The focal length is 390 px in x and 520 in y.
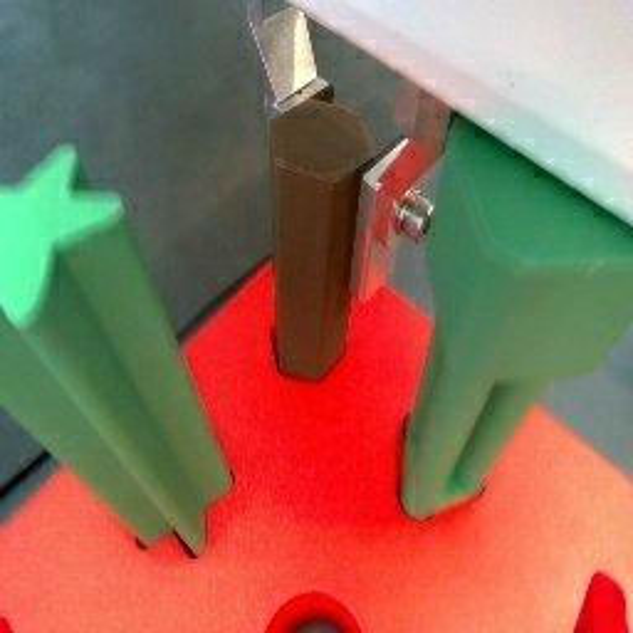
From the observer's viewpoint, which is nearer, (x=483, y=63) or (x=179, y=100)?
(x=483, y=63)

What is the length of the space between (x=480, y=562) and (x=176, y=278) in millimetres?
190

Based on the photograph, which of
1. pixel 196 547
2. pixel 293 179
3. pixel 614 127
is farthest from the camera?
pixel 196 547

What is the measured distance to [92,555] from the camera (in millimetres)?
138

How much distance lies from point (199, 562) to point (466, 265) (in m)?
0.12

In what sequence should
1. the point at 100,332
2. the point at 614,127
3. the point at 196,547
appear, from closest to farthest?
the point at 614,127 < the point at 100,332 < the point at 196,547

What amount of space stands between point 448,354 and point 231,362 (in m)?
0.11

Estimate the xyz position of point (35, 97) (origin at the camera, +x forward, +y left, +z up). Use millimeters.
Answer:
(198, 141, 86)

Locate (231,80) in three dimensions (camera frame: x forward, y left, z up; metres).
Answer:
(0.246, 0.050, 0.115)

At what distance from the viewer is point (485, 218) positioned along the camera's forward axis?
0.207 ft

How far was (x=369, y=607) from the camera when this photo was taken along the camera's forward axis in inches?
5.00

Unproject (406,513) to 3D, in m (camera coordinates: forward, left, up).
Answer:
(0.140, -0.035, -0.053)

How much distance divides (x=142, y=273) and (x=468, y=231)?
6.3 centimetres

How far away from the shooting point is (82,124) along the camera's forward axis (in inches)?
8.18

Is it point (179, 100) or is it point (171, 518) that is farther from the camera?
point (179, 100)

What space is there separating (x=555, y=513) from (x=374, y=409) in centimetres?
7.0

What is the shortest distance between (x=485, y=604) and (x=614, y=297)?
96 millimetres

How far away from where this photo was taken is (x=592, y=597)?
125 millimetres

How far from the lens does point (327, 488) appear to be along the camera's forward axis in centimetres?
14.6

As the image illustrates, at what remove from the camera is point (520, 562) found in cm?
13.1

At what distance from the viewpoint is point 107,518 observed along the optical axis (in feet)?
0.47

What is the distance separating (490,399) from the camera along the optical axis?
0.340 feet

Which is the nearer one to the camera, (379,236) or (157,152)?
(379,236)
